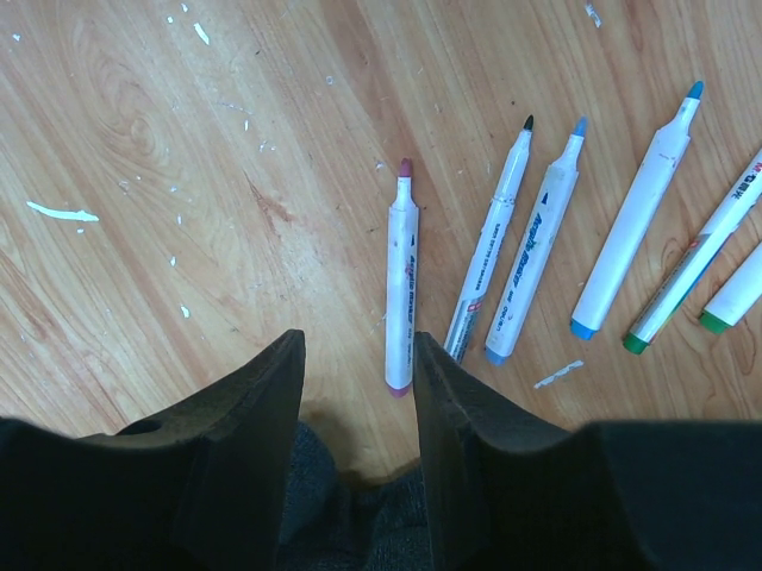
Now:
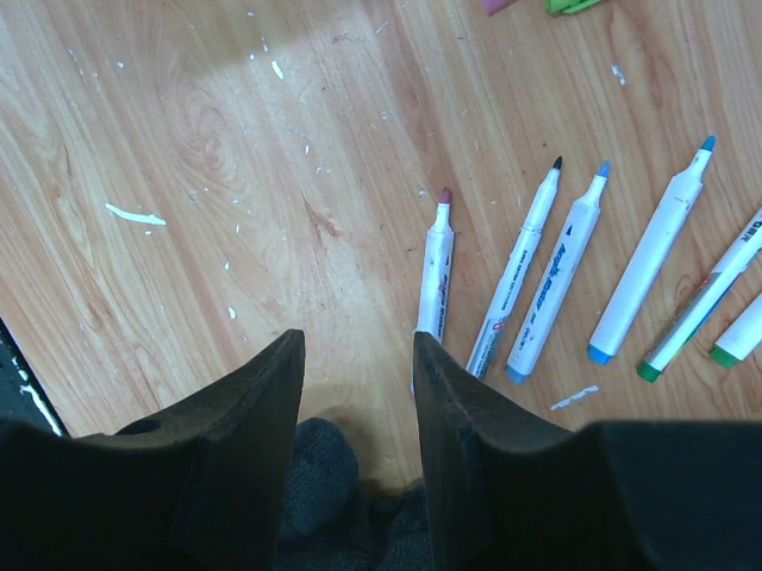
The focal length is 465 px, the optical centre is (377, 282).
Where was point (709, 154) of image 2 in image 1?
[696, 102]
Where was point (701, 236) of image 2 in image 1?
[689, 194]
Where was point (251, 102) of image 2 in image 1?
[177, 74]
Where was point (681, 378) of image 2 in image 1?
[669, 347]
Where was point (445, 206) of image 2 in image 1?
[406, 180]
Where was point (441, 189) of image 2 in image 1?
[400, 161]
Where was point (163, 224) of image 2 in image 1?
[96, 220]
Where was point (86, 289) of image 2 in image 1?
[21, 297]
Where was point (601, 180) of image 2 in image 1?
[578, 139]
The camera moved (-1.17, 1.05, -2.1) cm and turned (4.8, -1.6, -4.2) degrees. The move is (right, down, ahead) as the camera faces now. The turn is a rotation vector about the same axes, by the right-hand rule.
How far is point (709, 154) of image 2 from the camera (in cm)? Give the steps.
In image 1: (696, 102)
Lens distortion: small
Without the rotation = (696, 102) rotated by (-4.8, 1.6, 4.2) degrees = (718, 166)
Parallax in y = 166 - 154 = 12 px
Pixels from centre = 166 - 282 = -116 px
Depth = (focal length * move down - pixels from centre * move ahead) / parallax = (465 * 1.05 - (-116) * (-2.1)) / 12 = (488.25 - 243.6) / 12 = 244.65 / 12 = 20.4 cm
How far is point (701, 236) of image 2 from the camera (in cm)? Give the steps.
In image 1: (689, 194)
Lens distortion: small
Without the rotation = (689, 194) rotated by (-4.8, 1.6, 4.2) degrees = (709, 256)
Parallax in y = 256 - 236 = 20 px
Pixels from centre = 256 - 282 = -26 px
Depth = (focal length * move down - pixels from centre * move ahead) / parallax = (465 * 1.05 - (-26) * (-2.1)) / 20 = (488.25 - 54.6) / 20 = 433.65 / 20 = 21.7 cm
